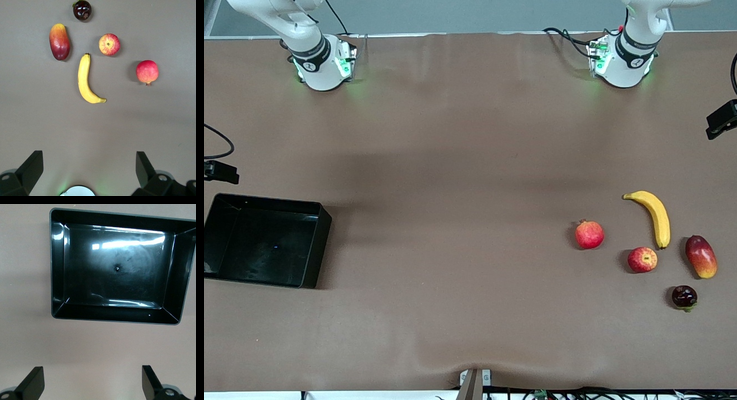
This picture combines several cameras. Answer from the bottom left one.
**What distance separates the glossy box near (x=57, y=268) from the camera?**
42.1 cm

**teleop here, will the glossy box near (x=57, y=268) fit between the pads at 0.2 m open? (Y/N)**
N

